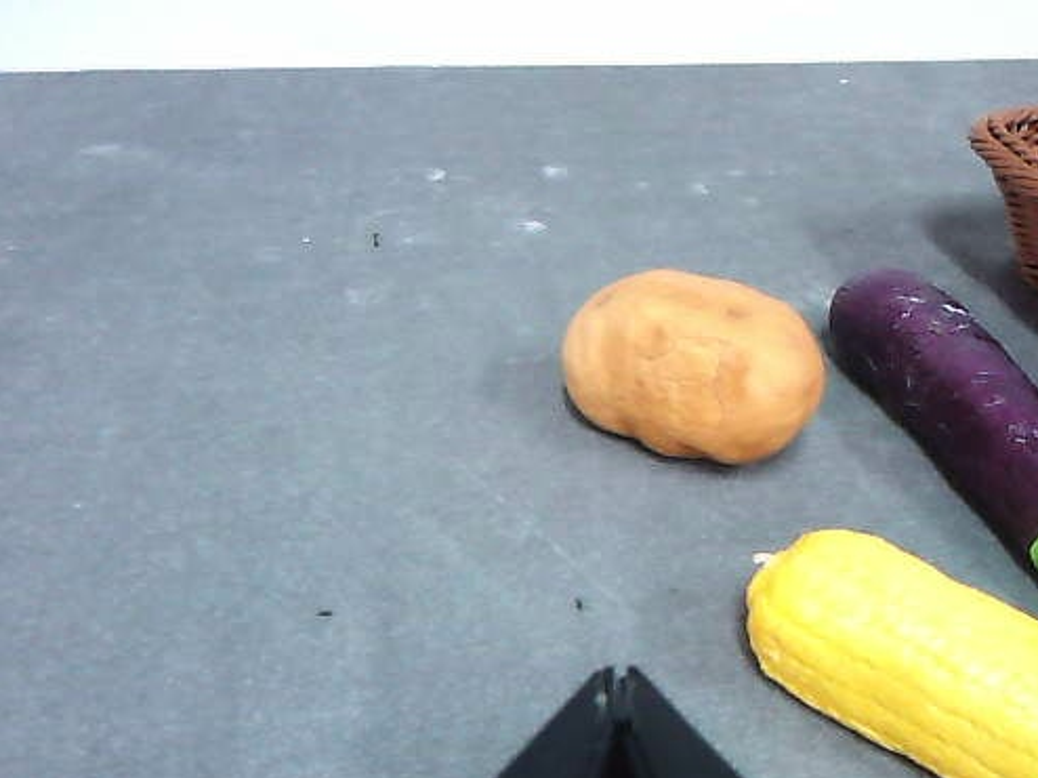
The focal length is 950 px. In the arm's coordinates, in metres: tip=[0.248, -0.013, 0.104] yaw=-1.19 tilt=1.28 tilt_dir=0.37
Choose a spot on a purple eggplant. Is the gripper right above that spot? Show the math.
Purple eggplant: at (973, 425)
Going straight down, the gripper lands: below the picture
Gap right in the picture ≈ 0.119 m
Gap up in the picture ≈ 0.174 m
Picture right, in the arm's axes = (cos(yaw), sin(yaw)) = (cos(-1.19), sin(-1.19)) = (0.372, -0.928)
Picture up, in the arm's axes = (-sin(yaw), cos(yaw)) = (0.928, 0.372)
Move = gap right × picture right + gap up × picture up = 0.119 × (0.372, -0.928) + 0.174 × (0.928, 0.372) = (0.206, -0.046) m
New position = tip + move = (0.248, -0.013) + (0.206, -0.046) = (0.454, -0.059) m
Distance to move = √(0.206² + (-0.046)²) = 0.211 m
Lined up (within 0.02 m)? 0.211 ≥ 0.02, so no
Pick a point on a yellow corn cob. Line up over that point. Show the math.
Yellow corn cob: at (1011, 705)
Going straight down, the gripper lands: below the picture
Gap right in the picture ≈ 0.088 m
Gap up in the picture ≈ 0.051 m
Picture right, in the arm's axes = (cos(yaw), sin(yaw)) = (cos(-1.19), sin(-1.19)) = (0.372, -0.928)
Picture up, in the arm's axes = (-sin(yaw), cos(yaw)) = (0.928, 0.372)
Move = gap right × picture right + gap up × picture up = 0.088 × (0.372, -0.928) + 0.051 × (0.928, 0.372) = (0.080, -0.063) m
New position = tip + move = (0.248, -0.013) + (0.080, -0.063) = (0.328, -0.076) m
Distance to move = √(0.080² + (-0.063)²) = 0.102 m
Lined up before the move (within 0.02 m)? 0.102 ≥ 0.02, so no
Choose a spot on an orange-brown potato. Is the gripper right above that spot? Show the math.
Orange-brown potato: at (694, 366)
Going straight down, the gripper lands: below the picture
Gap right in the picture ≈ 0.026 m
Gap up in the picture ≈ 0.176 m
Picture right, in the arm's axes = (cos(yaw), sin(yaw)) = (cos(-1.19), sin(-1.19)) = (0.372, -0.928)
Picture up, in the arm's axes = (-sin(yaw), cos(yaw)) = (0.928, 0.372)
Move = gap right × picture right + gap up × picture up = 0.026 × (0.372, -0.928) + 0.176 × (0.928, 0.372) = (0.173, 0.041) m
New position = tip + move = (0.248, -0.013) + (0.173, 0.041) = (0.421, 0.028) m
Distance to move = √(0.173² + 0.041²) = 0.178 m
Lined up (within 0.02 m)? 0.178 ≥ 0.02, so no
